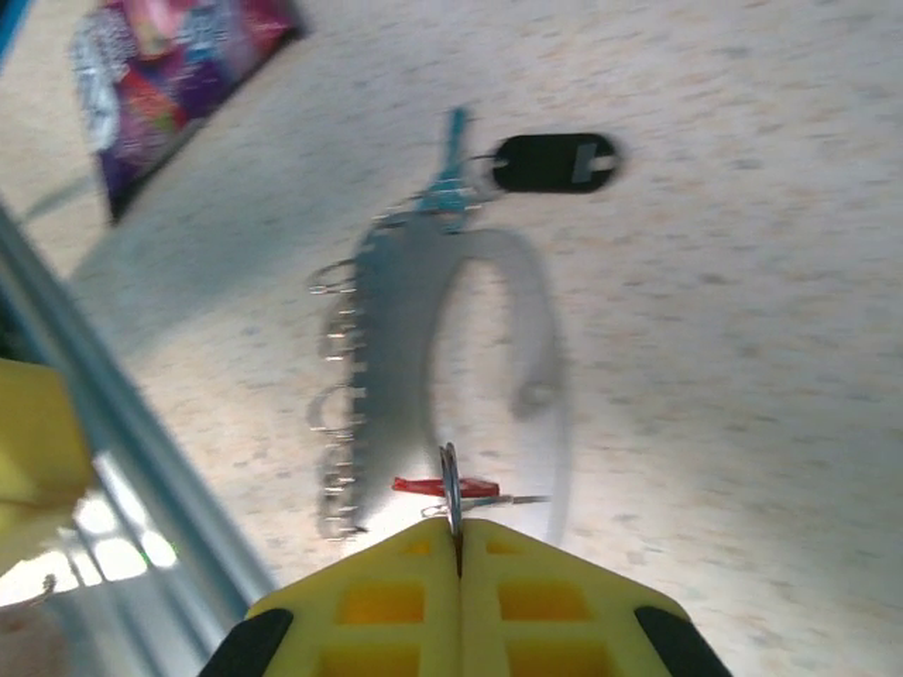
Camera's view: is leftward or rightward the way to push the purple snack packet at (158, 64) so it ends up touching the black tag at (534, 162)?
Rightward.
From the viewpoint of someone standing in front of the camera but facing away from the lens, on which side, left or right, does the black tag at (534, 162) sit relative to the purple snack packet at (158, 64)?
Right.
